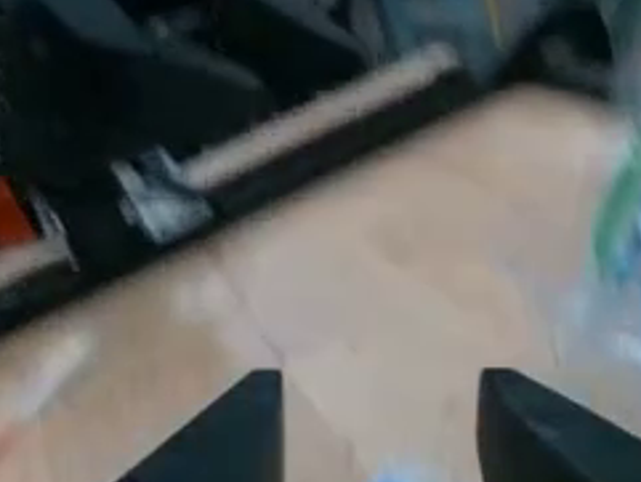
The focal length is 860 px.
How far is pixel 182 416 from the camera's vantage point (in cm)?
46.9

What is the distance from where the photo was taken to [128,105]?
24.1cm

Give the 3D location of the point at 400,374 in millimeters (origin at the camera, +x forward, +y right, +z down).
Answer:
(436, 40, 68)

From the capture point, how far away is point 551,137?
2.031 ft

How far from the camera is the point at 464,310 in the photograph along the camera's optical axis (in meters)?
0.464

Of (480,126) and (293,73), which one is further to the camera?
(480,126)

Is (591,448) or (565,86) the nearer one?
(591,448)

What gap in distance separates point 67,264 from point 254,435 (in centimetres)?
62.1

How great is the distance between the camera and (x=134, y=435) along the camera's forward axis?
0.469 m

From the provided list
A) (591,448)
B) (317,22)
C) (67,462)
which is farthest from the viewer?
(67,462)

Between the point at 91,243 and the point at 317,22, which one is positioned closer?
the point at 317,22

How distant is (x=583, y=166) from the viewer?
1.844ft

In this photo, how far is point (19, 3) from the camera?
234mm

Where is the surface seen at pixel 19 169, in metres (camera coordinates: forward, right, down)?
(0.255, -0.090, -0.021)

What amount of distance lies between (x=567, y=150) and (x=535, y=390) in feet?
1.710

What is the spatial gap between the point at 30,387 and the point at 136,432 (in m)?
0.127

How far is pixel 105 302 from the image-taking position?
2.088ft

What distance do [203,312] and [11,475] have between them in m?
0.158

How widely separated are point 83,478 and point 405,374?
0.179 meters

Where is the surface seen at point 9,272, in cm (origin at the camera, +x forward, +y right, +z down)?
(71.3, -26.1, 2.7)

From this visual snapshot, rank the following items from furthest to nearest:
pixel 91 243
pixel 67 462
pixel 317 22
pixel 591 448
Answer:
pixel 91 243 > pixel 67 462 > pixel 317 22 > pixel 591 448

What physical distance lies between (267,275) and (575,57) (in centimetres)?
33.3

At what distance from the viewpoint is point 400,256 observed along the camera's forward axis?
0.543m
